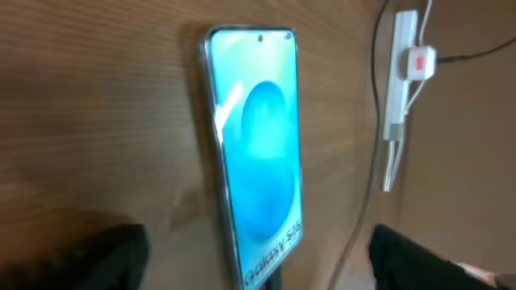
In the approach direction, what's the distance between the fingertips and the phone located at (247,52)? 5.7 centimeters or so.
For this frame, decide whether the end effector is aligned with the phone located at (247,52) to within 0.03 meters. No
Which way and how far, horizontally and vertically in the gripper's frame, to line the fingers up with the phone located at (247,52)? You'd move 0.4 centimeters left and 5.8 centimeters up.
